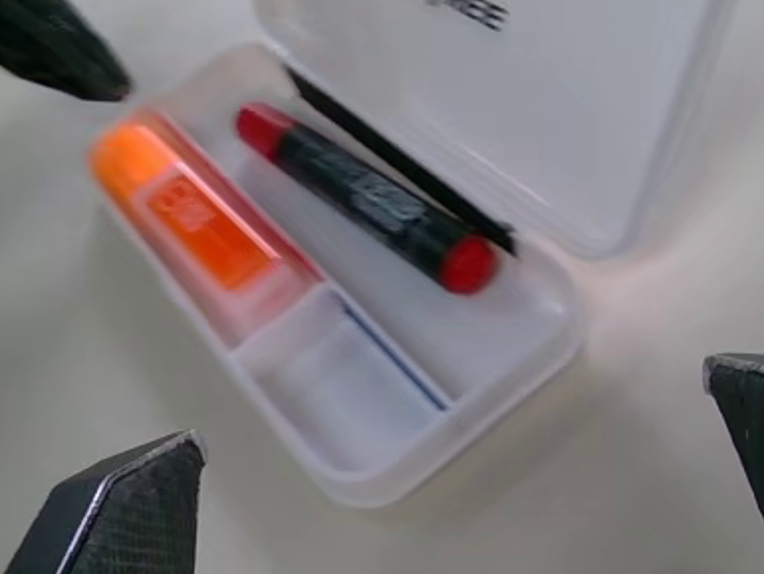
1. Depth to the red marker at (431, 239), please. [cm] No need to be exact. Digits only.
23
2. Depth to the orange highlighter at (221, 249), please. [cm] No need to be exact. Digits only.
25
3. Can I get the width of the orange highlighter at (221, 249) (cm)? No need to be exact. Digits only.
4
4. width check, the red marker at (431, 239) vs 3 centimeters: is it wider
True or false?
False
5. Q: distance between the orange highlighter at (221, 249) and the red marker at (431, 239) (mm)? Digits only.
70
